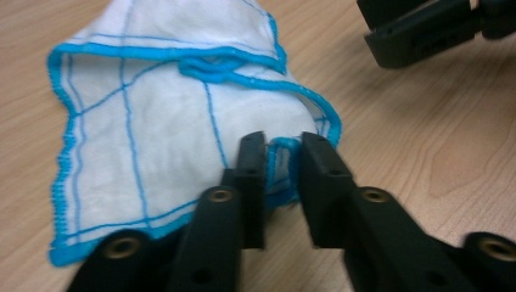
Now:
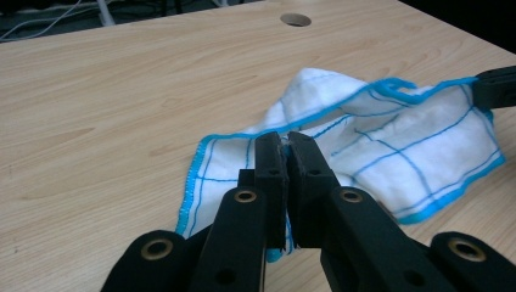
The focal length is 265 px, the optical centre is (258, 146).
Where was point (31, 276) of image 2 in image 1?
out of view
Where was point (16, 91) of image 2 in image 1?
out of view
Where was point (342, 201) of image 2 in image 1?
on the gripper
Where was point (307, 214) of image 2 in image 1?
on the gripper
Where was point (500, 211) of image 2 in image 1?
[423, 91]
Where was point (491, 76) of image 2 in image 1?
moved
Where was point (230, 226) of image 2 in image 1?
on the gripper
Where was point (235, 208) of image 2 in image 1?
on the gripper
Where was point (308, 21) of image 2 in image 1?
out of view
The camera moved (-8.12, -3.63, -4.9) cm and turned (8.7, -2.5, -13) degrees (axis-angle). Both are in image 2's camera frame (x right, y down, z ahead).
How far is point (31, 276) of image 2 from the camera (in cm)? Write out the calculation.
Match in image 1: out of view, so can't triangulate
Depth ≈ 15.7 cm
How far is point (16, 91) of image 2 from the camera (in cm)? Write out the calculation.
Match in image 1: out of view, so can't triangulate
Depth ≈ 26.3 cm
